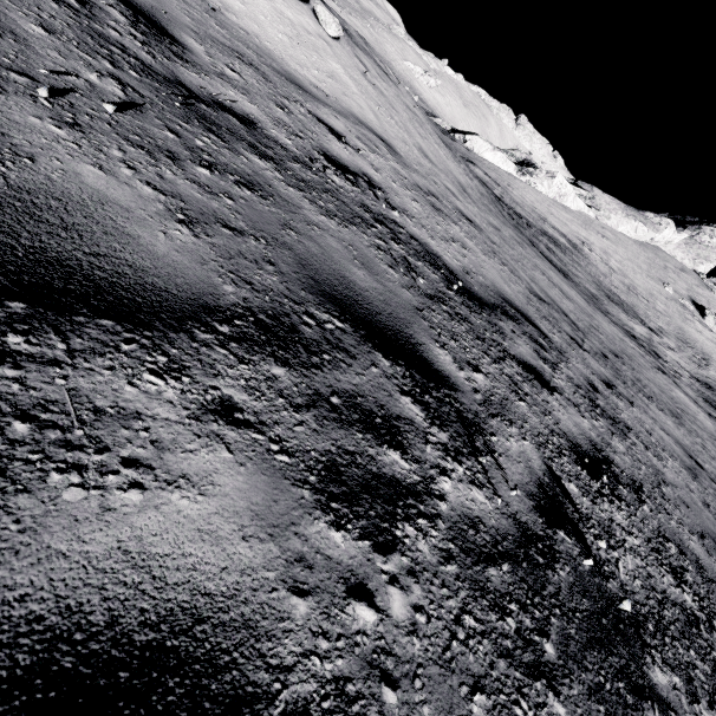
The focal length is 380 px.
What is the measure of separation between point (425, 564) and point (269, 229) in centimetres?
201

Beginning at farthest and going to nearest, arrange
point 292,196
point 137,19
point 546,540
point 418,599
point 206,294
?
point 137,19
point 292,196
point 546,540
point 206,294
point 418,599

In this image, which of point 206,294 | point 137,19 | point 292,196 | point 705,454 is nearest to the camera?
point 206,294

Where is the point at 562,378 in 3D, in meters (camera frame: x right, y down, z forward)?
(2.57, 0.26, 4.75)

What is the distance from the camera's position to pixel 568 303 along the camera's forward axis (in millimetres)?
10642

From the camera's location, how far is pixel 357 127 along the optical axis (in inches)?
242

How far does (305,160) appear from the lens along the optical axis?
3.93m

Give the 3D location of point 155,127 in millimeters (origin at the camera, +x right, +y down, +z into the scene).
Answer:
(-1253, -1427, 2336)

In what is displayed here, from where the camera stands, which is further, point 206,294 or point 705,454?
point 705,454

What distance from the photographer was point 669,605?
8.49 ft

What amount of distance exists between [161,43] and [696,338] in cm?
3292

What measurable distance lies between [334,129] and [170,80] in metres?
2.68

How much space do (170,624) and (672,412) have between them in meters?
12.8

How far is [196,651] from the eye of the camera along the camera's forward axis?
81 cm

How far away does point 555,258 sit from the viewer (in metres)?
17.1

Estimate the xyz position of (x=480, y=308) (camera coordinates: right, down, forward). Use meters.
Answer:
(1.39, -0.56, 4.32)

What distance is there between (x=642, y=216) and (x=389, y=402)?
4499 cm

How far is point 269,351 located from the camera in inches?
62.9

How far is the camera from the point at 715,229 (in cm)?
4186

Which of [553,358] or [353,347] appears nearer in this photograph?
[353,347]

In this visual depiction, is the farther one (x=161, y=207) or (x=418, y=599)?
(x=161, y=207)

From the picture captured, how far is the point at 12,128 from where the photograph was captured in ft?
5.05

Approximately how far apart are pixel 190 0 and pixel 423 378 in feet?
20.8
